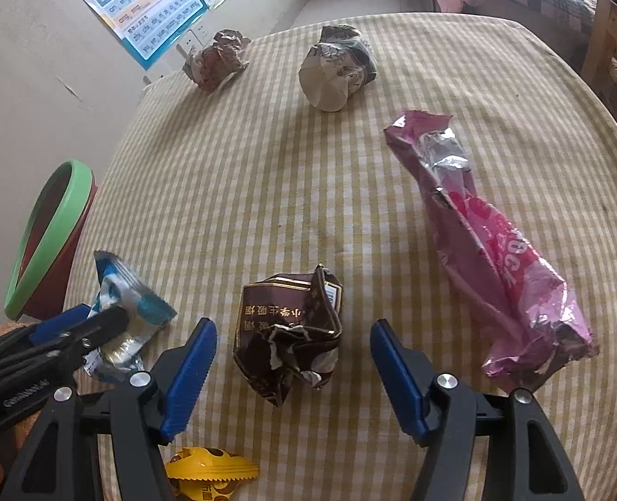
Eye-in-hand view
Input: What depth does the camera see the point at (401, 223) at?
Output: Close to 0.153 m.
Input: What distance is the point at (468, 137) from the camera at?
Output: Maybe 0.161 m.
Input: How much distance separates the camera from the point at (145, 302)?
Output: 0.154 m, roughly.
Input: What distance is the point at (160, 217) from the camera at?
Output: Somewhere near 0.211 m.
